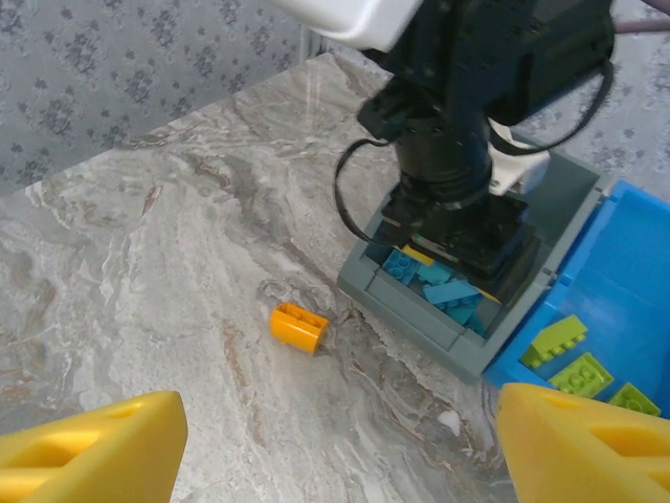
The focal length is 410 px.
Depth reading at the orange brick located at x=298, y=327 in inches? Answer in a sentence.
It's 14.4 inches away.
What's the 3D distance the grey-blue bin located at x=419, y=309 to the orange brick located at x=298, y=327 in inches? Tell me briefly.
approx 4.2 inches
How far from the table located at x=157, y=262 is the spot at x=172, y=140 in inches? Answer in a sentence.
They're about 8.2 inches apart.
